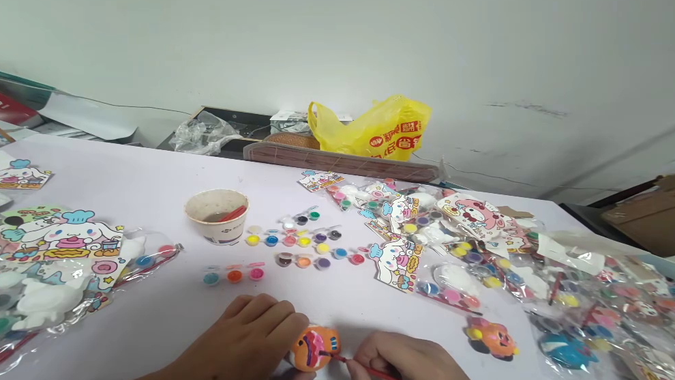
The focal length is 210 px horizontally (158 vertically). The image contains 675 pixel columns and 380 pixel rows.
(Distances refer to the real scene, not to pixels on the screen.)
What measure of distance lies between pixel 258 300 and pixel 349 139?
1.671ft

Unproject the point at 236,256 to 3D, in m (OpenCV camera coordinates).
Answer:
(-0.136, 0.119, 0.262)

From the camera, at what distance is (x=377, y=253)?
1.085ft

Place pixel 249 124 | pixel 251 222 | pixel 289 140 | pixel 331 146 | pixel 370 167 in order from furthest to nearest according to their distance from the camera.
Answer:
pixel 249 124 → pixel 289 140 → pixel 331 146 → pixel 370 167 → pixel 251 222

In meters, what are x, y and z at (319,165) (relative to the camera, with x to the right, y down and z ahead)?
(-0.045, -0.074, 0.495)

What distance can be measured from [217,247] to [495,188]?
1558 mm

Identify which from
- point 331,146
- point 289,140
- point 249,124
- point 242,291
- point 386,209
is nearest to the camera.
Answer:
point 242,291

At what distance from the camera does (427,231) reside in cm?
37.2

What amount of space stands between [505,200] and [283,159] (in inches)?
19.39

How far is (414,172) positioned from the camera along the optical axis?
1.679 feet

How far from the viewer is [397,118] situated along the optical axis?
1.959 ft

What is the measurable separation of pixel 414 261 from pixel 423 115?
48.5cm

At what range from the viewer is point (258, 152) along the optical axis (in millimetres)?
421

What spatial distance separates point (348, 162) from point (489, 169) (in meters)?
1.13

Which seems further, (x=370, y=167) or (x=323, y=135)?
(x=323, y=135)

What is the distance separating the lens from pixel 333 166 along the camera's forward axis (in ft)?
1.58

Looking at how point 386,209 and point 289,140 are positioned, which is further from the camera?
point 289,140

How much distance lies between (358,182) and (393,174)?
91 mm

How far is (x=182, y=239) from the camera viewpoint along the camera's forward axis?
25.7 centimetres

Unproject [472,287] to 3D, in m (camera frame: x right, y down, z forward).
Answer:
(0.181, 0.180, 0.327)

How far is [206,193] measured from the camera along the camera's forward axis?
247 mm

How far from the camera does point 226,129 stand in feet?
2.15

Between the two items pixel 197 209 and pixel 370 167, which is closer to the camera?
pixel 197 209
